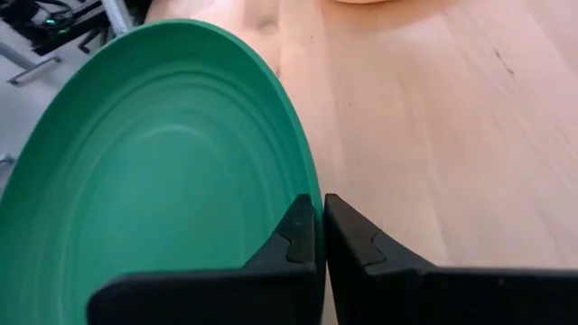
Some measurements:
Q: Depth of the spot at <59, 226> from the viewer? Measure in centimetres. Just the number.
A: 19.4
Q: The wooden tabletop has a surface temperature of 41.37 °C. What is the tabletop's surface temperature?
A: The tabletop's surface temperature is 41.37 °C.
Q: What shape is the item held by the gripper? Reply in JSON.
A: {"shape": "round"}
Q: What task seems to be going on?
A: The gripper seems to be picking up or placing a dish by its rim.
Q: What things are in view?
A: A green plate, black gripper fingers, a wooden tabletop, part of an orange object at the top edge, and some black and metal equipment in the background.
